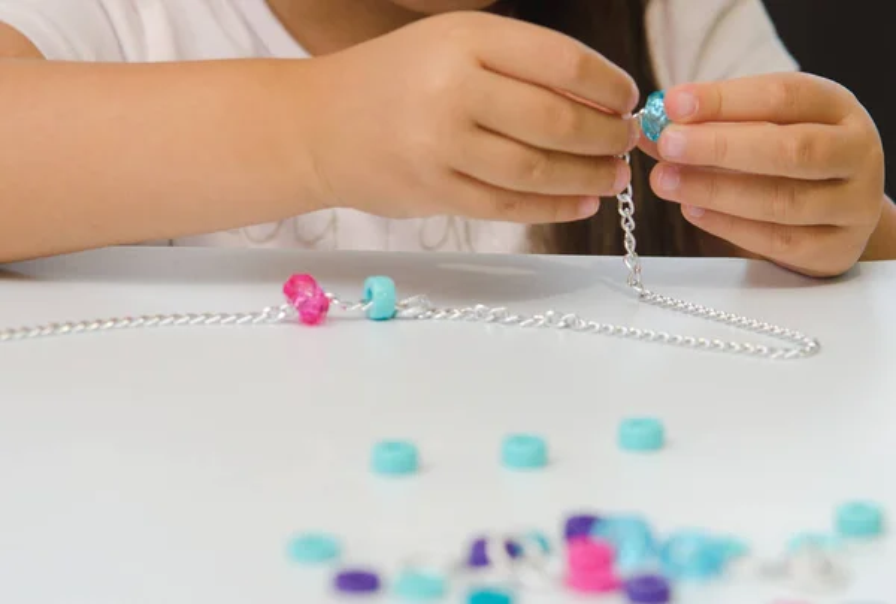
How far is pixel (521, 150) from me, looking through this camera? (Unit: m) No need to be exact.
0.41m

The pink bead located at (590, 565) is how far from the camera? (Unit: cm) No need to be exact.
29cm

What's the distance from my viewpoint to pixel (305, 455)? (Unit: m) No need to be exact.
0.33m

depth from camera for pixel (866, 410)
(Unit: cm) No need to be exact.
36cm

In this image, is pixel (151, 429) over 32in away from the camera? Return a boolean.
false

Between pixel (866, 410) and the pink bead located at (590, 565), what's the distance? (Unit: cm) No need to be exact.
10cm

